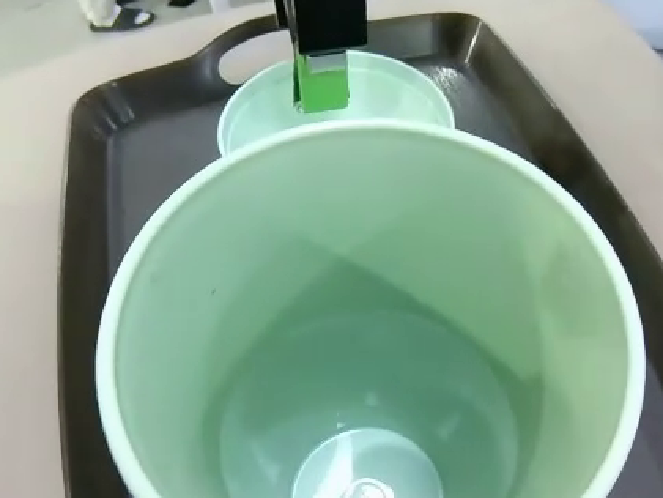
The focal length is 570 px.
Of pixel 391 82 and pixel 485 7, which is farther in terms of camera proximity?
pixel 485 7

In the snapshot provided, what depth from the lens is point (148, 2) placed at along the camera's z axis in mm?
2258

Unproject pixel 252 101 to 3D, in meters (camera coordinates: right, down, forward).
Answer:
(-0.041, -0.077, 0.290)

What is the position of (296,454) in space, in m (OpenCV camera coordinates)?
(-0.011, 0.064, 0.169)

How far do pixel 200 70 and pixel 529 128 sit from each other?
8.49 inches

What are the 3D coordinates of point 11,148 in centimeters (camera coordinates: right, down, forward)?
(-23.2, -7.7, 36.8)

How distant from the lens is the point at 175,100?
14.53 inches

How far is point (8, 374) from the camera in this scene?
26.1 cm

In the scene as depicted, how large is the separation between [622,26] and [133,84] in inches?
15.87

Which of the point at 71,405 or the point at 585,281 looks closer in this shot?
the point at 585,281

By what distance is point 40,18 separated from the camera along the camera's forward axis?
240.3 cm

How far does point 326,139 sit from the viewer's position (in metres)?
0.11

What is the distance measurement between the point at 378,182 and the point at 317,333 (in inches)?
1.95

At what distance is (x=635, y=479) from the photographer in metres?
0.21

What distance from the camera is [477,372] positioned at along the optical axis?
139 millimetres

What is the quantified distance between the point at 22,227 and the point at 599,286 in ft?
1.09

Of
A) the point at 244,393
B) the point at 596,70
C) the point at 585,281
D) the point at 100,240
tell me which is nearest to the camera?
the point at 585,281

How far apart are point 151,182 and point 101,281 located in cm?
7.4

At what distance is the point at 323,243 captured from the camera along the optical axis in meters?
0.13

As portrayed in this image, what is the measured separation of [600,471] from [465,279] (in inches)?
2.34

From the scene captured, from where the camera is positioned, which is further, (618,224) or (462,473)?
(618,224)

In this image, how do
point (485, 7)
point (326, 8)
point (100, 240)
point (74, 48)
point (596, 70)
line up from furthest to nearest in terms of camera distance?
point (74, 48) > point (485, 7) > point (596, 70) > point (100, 240) > point (326, 8)

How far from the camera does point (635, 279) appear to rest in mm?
261
